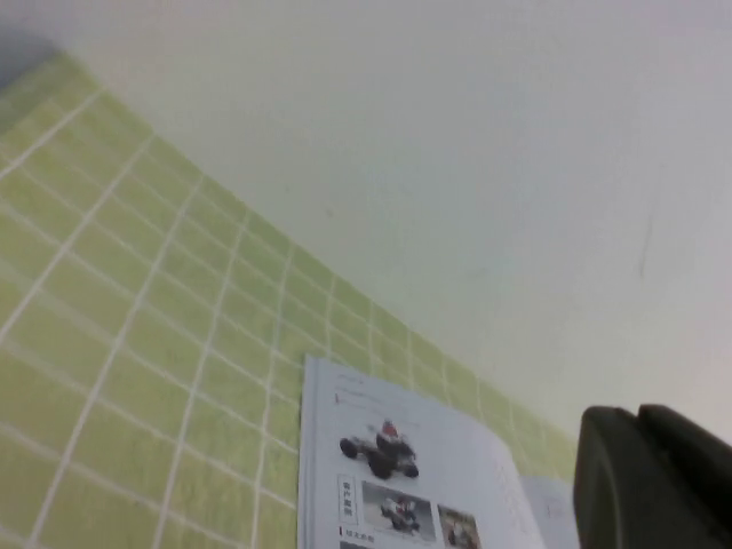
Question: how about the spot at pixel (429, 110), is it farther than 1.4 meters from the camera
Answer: No

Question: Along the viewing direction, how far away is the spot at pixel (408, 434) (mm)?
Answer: 525 millimeters

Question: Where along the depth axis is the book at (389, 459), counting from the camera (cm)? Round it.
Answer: 48 centimeters

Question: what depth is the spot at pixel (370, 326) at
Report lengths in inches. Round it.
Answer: 25 inches

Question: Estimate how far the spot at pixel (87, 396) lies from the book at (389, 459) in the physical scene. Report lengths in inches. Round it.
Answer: 9 inches

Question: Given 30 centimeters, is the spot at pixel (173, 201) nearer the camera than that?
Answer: No

